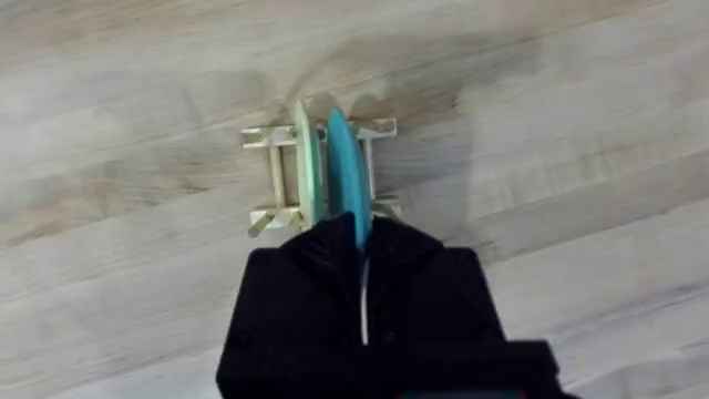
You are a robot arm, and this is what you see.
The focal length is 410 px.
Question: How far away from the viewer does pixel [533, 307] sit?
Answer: 0.380 meters.

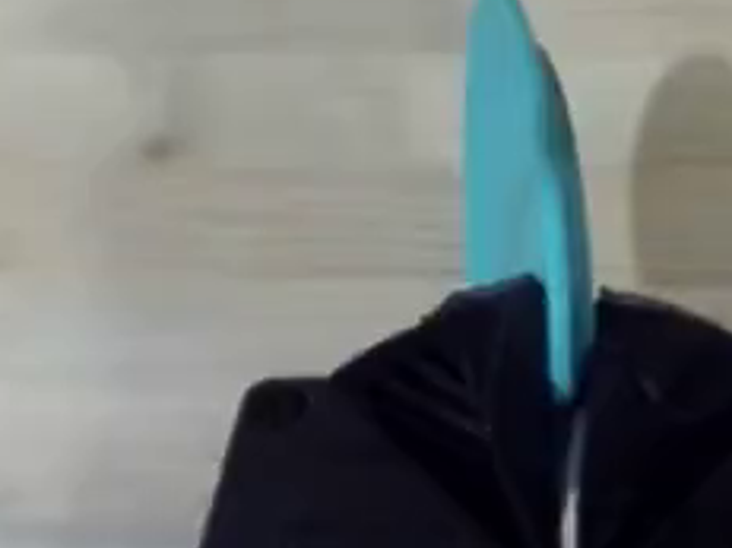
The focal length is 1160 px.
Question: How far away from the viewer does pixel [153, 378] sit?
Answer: 0.503 meters.

